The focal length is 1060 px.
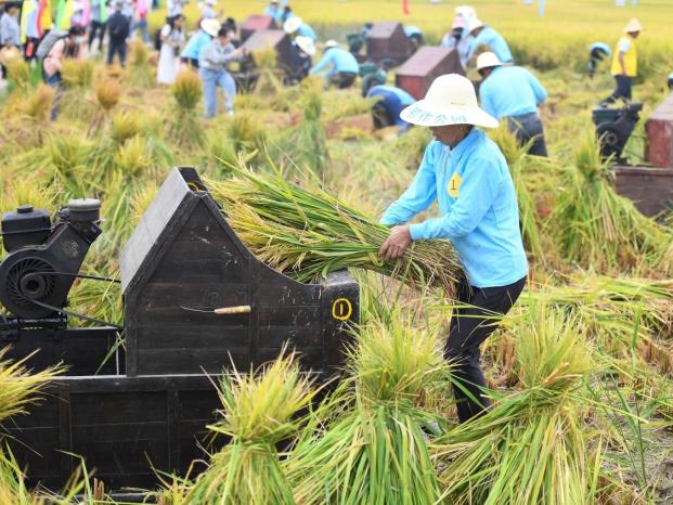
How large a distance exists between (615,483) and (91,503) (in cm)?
203

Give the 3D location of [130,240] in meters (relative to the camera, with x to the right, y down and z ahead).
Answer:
(-0.95, -0.06, 4.94)

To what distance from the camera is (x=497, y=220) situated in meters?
4.58

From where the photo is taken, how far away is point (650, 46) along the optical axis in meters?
15.5

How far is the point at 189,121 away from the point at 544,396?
7080mm

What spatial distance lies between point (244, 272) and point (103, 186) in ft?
13.7

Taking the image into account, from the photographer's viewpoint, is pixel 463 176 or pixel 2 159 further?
pixel 2 159

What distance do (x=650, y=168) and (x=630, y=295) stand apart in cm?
255

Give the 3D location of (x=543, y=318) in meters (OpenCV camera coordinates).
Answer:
(0.79, 0.25, 4.02)

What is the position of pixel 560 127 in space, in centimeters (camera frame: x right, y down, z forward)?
(272, -152, 1287)

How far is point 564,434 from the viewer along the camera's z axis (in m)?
3.82

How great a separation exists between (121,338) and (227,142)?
4.22 m

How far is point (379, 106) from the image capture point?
43.9 ft

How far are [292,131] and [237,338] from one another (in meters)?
6.27

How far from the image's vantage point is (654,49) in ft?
50.5

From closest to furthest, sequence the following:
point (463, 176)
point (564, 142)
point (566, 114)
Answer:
point (463, 176) < point (564, 142) < point (566, 114)

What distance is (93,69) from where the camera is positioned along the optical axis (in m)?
11.8

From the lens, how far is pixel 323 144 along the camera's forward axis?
10308mm

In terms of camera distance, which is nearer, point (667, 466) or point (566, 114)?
point (667, 466)

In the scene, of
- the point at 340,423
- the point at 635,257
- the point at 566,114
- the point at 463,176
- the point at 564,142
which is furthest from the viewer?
the point at 566,114

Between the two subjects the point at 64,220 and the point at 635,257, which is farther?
the point at 635,257

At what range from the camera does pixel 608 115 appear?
9.56 metres

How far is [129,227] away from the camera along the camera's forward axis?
726 cm
